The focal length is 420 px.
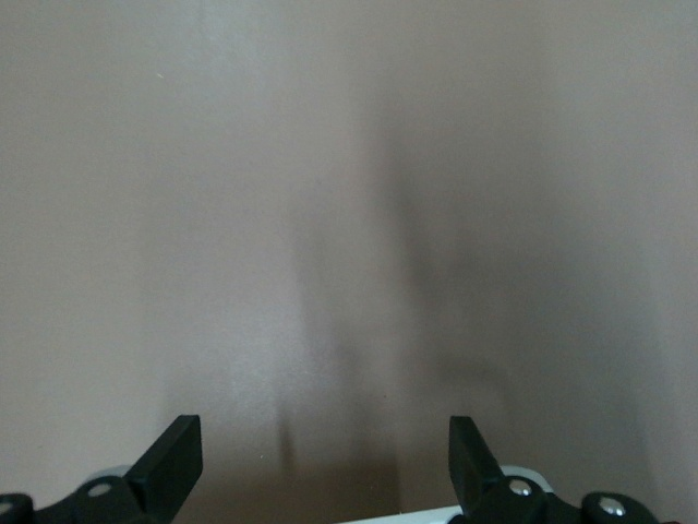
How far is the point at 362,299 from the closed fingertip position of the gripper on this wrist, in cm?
16.4

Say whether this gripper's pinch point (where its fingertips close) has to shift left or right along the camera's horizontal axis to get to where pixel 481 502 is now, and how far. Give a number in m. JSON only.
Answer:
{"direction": "right", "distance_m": 0.041}

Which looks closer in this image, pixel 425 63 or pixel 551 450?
pixel 551 450

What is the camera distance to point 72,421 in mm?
312

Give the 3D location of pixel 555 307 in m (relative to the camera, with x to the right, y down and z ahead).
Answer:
(0.156, 0.031, 0.323)

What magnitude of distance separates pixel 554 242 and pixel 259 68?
27.2 centimetres

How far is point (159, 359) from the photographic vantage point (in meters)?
0.317

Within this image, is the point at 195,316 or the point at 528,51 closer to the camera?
the point at 195,316

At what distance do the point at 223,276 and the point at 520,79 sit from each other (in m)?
0.284

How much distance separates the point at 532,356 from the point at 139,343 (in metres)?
0.299

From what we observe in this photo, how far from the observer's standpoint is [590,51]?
34.1 cm

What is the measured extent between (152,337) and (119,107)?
184mm

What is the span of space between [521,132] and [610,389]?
209 mm

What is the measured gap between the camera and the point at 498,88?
33.8 centimetres

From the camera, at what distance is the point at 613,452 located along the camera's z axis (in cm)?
31.3

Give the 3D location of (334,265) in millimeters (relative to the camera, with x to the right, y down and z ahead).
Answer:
(-14, -1, 325)

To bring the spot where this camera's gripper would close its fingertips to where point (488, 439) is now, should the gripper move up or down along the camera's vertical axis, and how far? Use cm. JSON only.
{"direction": "down", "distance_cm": 6.7}

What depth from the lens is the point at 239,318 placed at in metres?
0.321

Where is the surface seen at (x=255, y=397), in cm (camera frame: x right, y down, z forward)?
(-7.2, 9.8, 31.6)

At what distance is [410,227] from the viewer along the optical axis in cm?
32.8

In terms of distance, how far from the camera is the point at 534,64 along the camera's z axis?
340 mm

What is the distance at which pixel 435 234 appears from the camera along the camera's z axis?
32.8 centimetres

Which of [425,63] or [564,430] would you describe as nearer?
[564,430]

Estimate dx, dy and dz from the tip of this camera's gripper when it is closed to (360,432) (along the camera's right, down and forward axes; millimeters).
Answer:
(16, 61, 150)

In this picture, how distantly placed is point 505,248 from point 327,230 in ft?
0.454
